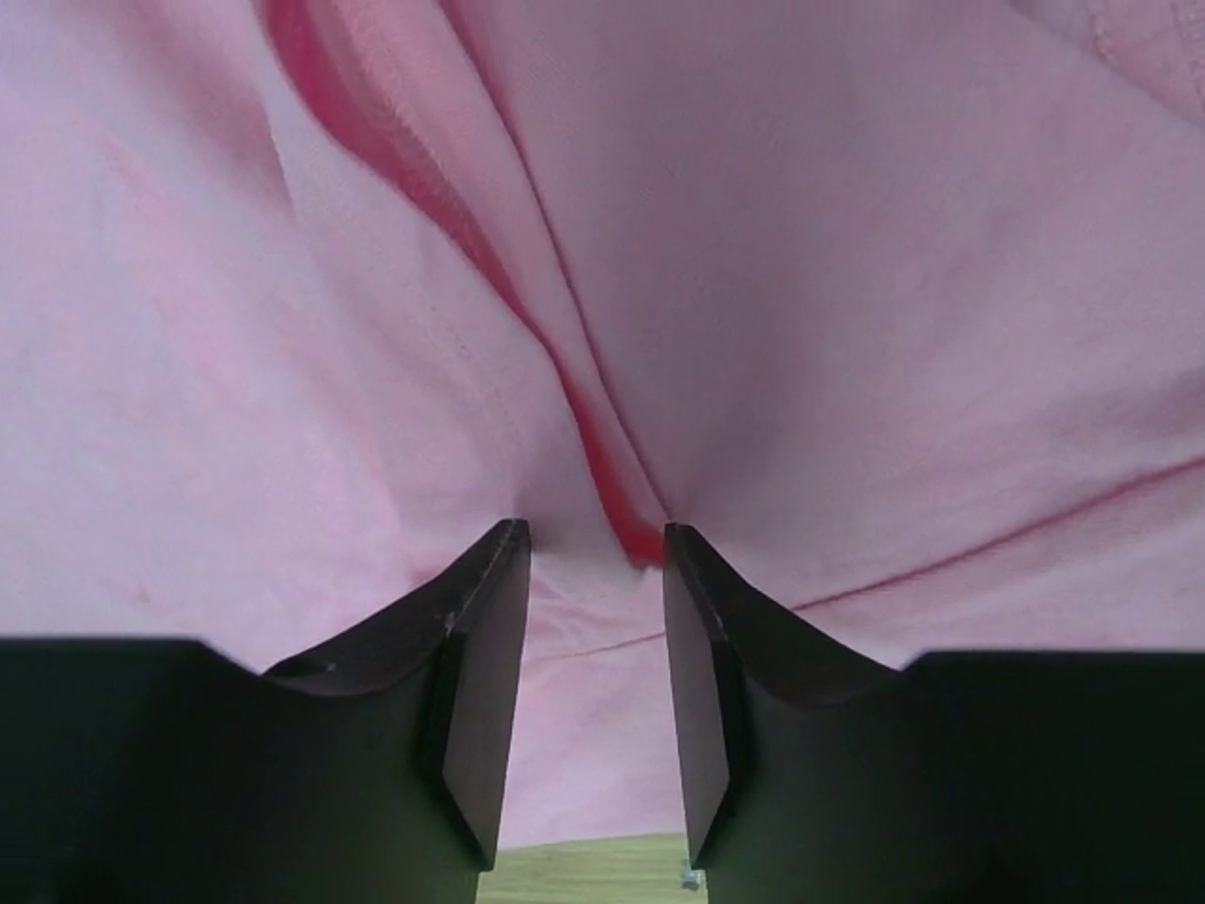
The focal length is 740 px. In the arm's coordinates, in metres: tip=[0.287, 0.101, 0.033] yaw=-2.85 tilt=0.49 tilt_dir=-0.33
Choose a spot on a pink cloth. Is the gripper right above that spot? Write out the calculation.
Pink cloth: at (752, 226)
Where the gripper would land: (616, 503)
Error right in the image ~ 0.021 m
Error up in the image ~ 0.062 m
Image right, in the arm's axes = (cos(yaw), sin(yaw)) = (cos(-2.85), sin(-2.85)) = (-0.958, -0.287)
Image up, in the arm's axes = (-sin(yaw), cos(yaw)) = (0.287, -0.958)
Move = error right * image right + error up * image up = 0.021 * (-0.958, -0.287) + 0.062 * (0.287, -0.958) = (-0.002, -0.065) m
New position = tip + move = (0.287, 0.101) + (-0.002, -0.065) = (0.285, 0.036) m
Distance to move = sqrt((-0.002)**2 + (-0.065)**2) = 0.065 m
Lined up (within 0.02 m)? 0.065 >= 0.02, so no
